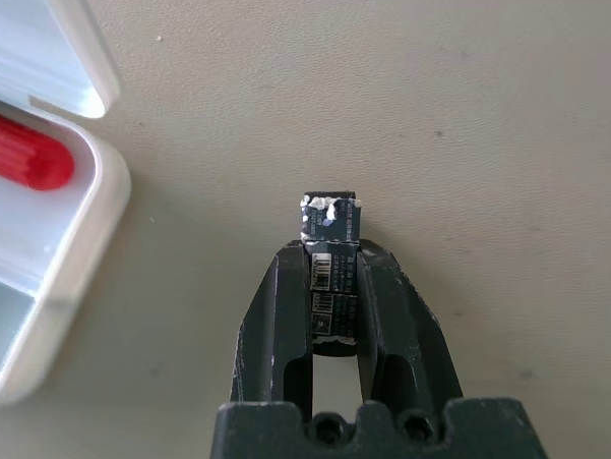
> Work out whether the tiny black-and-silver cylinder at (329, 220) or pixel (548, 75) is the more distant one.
pixel (548, 75)
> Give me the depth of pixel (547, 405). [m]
0.117 metres
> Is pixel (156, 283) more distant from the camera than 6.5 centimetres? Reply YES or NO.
YES
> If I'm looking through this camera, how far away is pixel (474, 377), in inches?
4.7 inches
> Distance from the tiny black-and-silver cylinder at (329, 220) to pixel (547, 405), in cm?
8.4 centimetres
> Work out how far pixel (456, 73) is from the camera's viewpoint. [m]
0.136 metres
